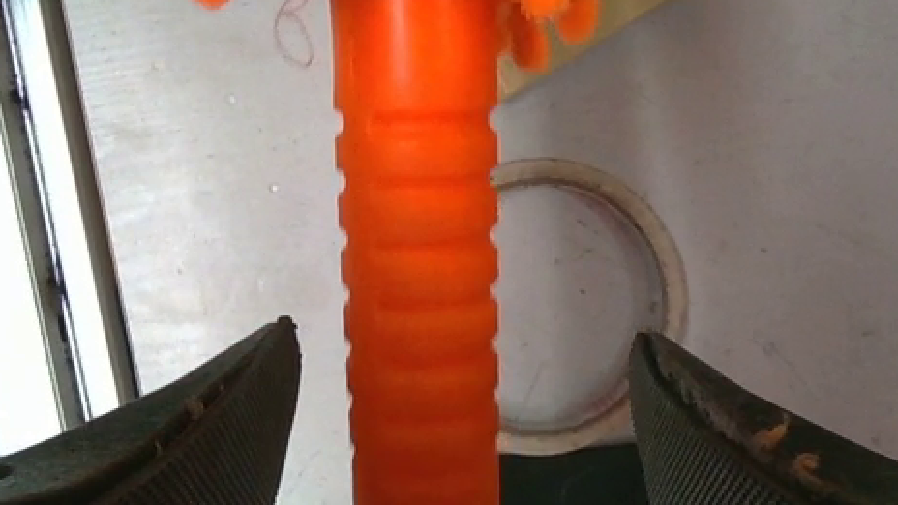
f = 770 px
How far do I shift left or right to line up with the orange handle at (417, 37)?
=> 0.6 cm to the left.
Report fingertip-to-black plastic clip at (593, 488) range.
=> 11.8 cm.
What is the remaining forward travel for the fingers to reach the orange handle?
=> 1.1 cm.
